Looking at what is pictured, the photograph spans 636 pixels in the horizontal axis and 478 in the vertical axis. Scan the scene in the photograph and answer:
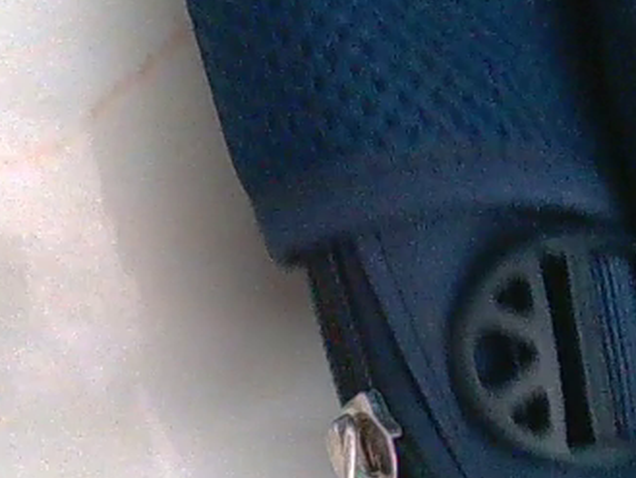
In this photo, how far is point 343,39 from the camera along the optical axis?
9.5 cm

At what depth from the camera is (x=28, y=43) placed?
132 mm

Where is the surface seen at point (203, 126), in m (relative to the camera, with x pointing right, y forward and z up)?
(-0.021, 0.143, 0.020)

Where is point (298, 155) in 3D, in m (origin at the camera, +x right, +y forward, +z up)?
(-0.002, 0.094, 0.010)

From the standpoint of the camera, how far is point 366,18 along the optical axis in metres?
0.097

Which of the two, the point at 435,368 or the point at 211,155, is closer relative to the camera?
the point at 435,368

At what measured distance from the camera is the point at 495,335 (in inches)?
3.61

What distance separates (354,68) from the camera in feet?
0.311

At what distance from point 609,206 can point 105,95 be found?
86mm

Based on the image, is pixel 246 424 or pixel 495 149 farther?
pixel 246 424

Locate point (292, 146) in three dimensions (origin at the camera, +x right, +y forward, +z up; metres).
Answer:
(-0.003, 0.095, 0.011)

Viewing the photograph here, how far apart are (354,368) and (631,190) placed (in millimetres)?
46

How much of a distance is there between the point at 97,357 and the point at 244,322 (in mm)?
28

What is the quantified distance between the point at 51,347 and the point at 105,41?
54 millimetres

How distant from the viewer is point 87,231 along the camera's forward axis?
0.437ft

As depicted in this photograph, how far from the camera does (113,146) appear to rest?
0.136 m

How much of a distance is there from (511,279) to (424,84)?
0.087 ft

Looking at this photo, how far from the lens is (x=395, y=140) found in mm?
92

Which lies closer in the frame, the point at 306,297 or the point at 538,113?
the point at 538,113

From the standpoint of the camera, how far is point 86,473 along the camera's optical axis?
130 mm

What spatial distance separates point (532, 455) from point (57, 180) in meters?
0.090
